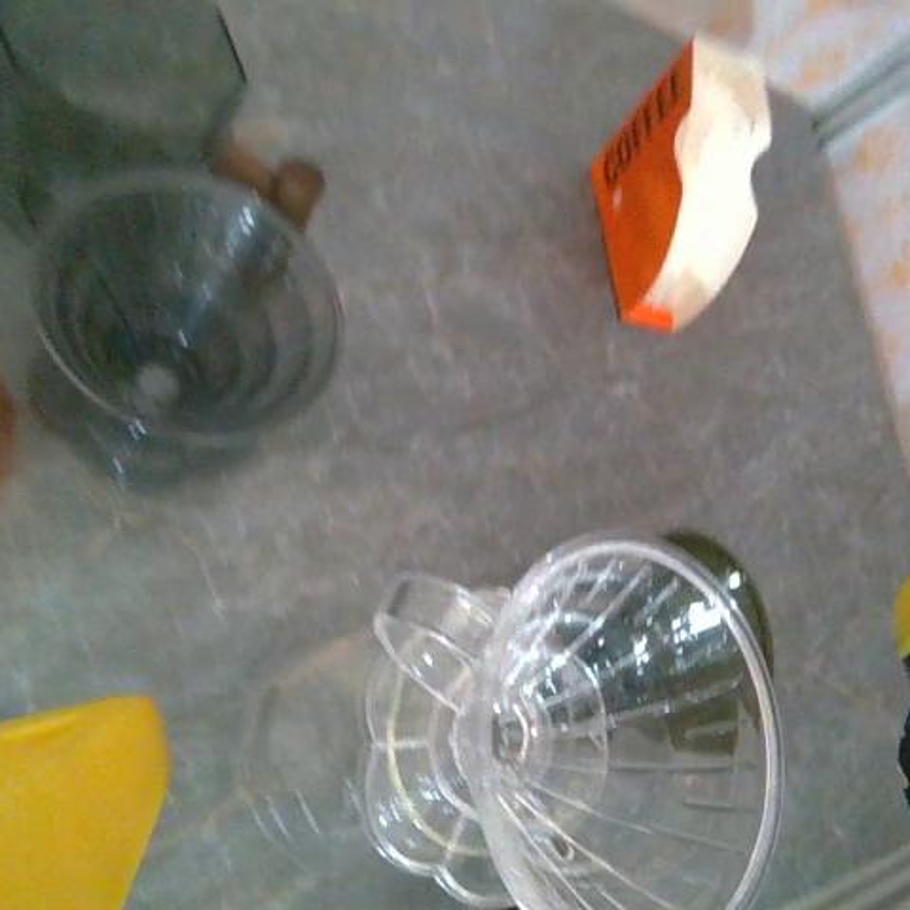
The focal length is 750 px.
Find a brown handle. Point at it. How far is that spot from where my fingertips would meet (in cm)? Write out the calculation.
Where the fingertips would meet: at (531, 732), depth ≈ 9.4 cm
Brown handle: at (292, 188), depth ≈ 29.0 cm
Forward = object depth − fingertip depth = 29.0 − 9.4 = 19.6 cm
Right of the fingertips ≈ -9.1 cm
Down from the fingertips ≈ -14.0 cm
Total distance = √(forward² + right² + down²) = √(19.6² + (-9.1)² + (-14.0)²) = 25.7 cm
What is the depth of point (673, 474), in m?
0.506
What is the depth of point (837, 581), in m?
0.580
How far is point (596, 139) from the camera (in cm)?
56.7
